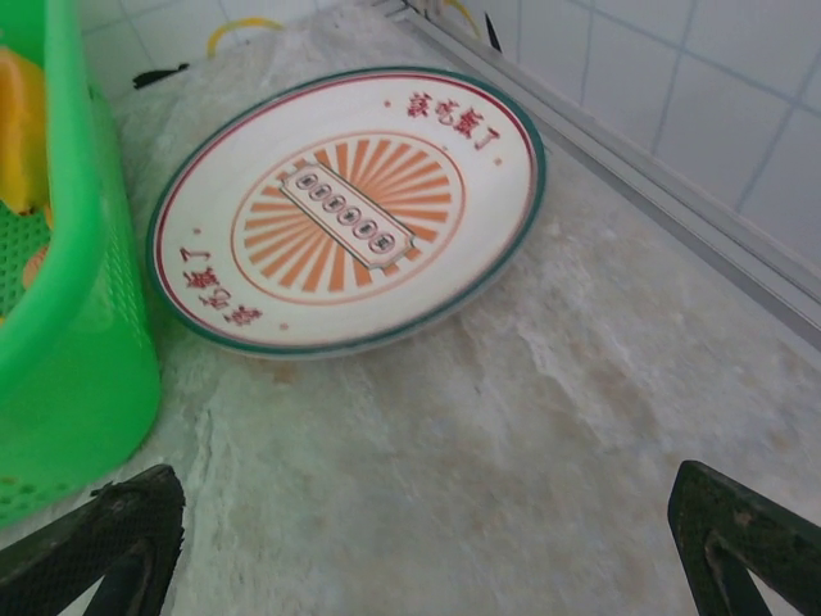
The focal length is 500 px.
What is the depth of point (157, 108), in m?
0.38
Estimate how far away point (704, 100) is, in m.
0.26
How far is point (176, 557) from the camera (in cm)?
9.3
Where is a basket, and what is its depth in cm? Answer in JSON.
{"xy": [78, 359], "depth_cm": 15.8}
